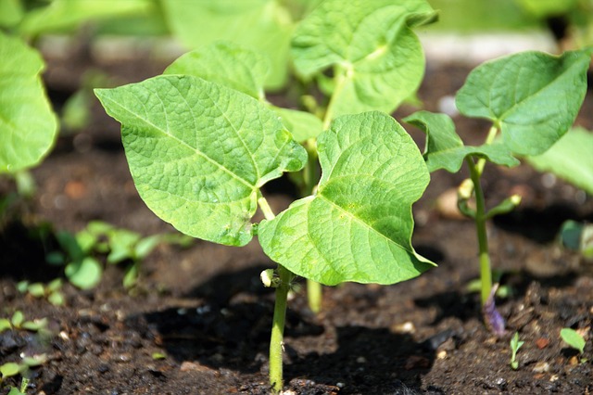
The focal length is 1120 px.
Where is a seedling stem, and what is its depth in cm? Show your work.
Position in the image: (278, 313)
Edges: (263, 197), (280, 389)
Size in the image = sqrt((280 - 263)**2 + (389 - 197)**2) = 193 px
Real size ~ 6.7 cm
Distance = focal length * real size / size in the image = 1120 * 6.7 / 193 = 38.9 cm
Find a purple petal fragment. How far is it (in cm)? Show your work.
Position in the image: (493, 314)
Edges: (492, 286), (498, 336)
Size in the image = sqrt((498 - 492)**2 + (336 - 286)**2) = 50 px
Real size ~ 1.9 cm
Distance = focal length * real size / size in the image = 1120 * 1.9 / 50 = 42.6 cm
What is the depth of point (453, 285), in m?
0.50
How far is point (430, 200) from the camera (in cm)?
58.9
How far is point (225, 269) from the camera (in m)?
0.52
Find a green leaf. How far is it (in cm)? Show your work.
Position in the image: (201, 153)
Edges: (95, 90), (258, 194)
Size in the image = sqrt((258 - 95)**2 + (194 - 90)**2) = 193 px
Real size ~ 6.5 cm
Distance = focal length * real size / size in the image = 1120 * 6.5 / 193 = 37.7 cm
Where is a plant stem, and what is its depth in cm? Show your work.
Position in the image: (306, 192)
Edges: (311, 138), (315, 312)
Size in the image = sqrt((315 - 311)**2 + (312 - 138)**2) = 174 px
Real size ~ 7.0 cm
Distance = focal length * real size / size in the image = 1120 * 7.0 / 174 = 45.1 cm
